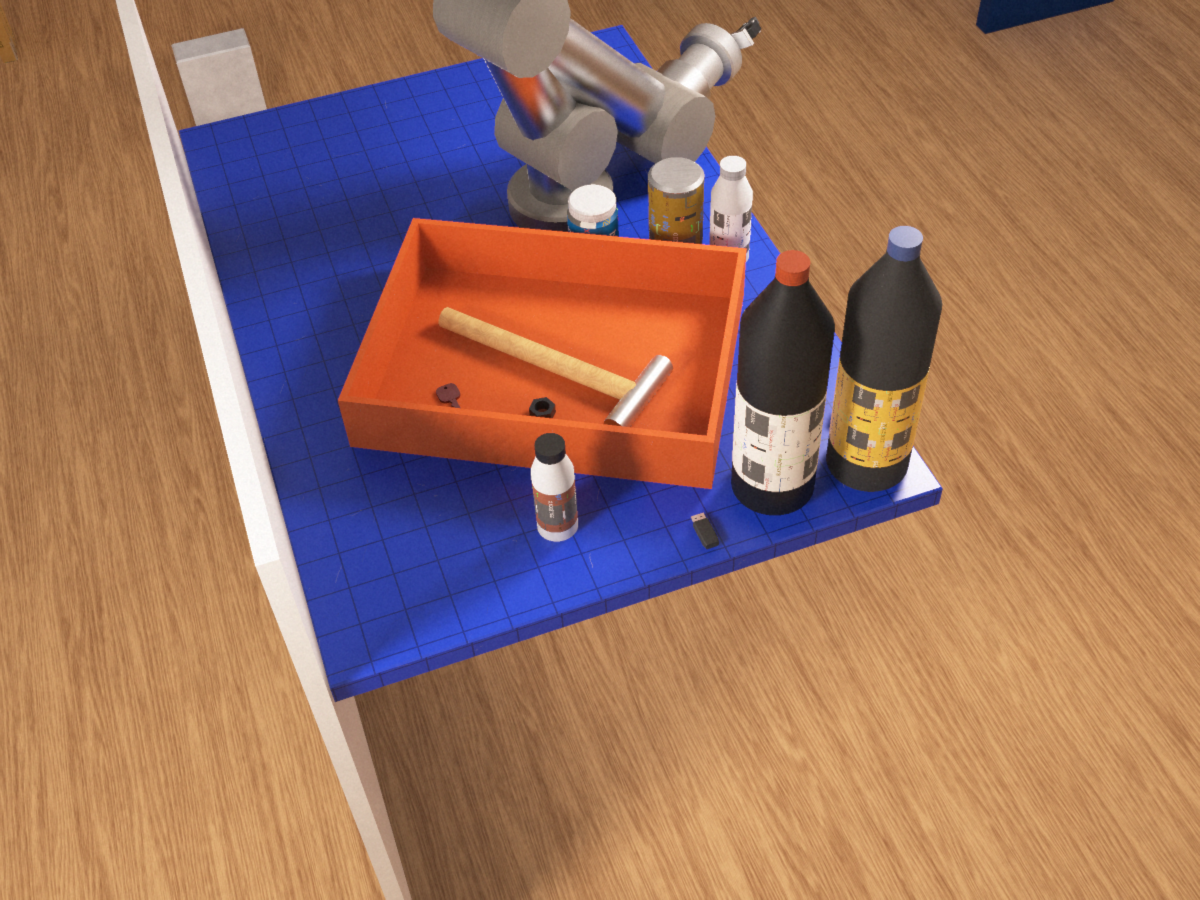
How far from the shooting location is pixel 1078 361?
265.8cm

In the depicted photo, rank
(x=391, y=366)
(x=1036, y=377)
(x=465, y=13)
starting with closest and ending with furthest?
(x=465, y=13), (x=391, y=366), (x=1036, y=377)

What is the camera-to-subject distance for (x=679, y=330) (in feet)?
5.236

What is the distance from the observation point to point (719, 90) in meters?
3.282

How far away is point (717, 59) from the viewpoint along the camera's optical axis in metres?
1.771

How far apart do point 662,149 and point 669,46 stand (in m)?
1.836

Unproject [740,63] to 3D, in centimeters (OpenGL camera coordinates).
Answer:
(18.5, 50.8, -179.3)

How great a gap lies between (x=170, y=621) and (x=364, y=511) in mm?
1048

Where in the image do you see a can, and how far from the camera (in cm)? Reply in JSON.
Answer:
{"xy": [676, 201], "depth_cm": 158.8}

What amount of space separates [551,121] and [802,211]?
1480 millimetres

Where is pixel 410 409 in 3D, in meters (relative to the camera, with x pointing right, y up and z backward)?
(-0.199, 0.043, -1.434)

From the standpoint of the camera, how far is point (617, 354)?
157.4 centimetres

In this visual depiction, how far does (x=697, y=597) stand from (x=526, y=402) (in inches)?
35.16

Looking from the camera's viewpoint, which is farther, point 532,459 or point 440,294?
point 440,294

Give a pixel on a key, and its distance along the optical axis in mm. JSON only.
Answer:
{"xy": [449, 394], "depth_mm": 1538}

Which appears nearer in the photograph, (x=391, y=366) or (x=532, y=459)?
(x=532, y=459)

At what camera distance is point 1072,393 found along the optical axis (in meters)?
2.604

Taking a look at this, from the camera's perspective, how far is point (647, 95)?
65.19 inches

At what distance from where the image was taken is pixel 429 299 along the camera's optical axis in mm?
1646
